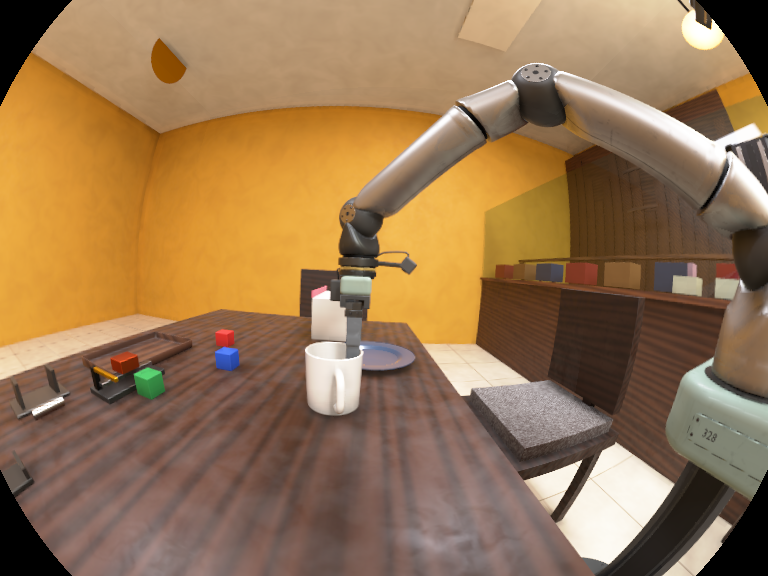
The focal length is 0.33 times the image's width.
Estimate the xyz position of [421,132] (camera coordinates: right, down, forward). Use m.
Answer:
(0.558, -2.316, 3.304)

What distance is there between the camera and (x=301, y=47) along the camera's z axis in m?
1.874

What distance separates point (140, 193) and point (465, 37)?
215.64 inches

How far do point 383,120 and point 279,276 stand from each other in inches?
107.99

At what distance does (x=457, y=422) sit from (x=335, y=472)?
204 millimetres

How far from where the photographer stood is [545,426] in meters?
0.598

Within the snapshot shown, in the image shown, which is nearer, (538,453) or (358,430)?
(358,430)

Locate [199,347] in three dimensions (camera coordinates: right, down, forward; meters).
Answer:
(-0.486, 0.157, 0.541)

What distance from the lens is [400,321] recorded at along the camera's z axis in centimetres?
347.3

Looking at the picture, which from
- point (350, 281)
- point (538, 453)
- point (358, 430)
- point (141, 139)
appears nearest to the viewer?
point (358, 430)

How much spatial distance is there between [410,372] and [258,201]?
3.561 meters

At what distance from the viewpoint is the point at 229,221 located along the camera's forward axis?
3219mm

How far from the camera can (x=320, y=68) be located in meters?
2.297

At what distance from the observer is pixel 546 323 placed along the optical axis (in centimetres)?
200.7

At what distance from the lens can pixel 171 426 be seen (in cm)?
22.7

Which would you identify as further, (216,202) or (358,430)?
(216,202)

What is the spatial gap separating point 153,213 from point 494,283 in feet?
18.533

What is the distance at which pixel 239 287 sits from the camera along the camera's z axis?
329.7 centimetres

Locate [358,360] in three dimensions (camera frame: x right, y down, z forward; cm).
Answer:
(-3.7, 10.6, 36.4)

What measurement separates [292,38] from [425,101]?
2045mm

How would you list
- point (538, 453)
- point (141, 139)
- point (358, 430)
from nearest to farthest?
point (358, 430), point (538, 453), point (141, 139)

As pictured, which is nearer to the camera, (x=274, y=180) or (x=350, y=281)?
(x=350, y=281)

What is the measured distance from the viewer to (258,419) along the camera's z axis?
0.307m
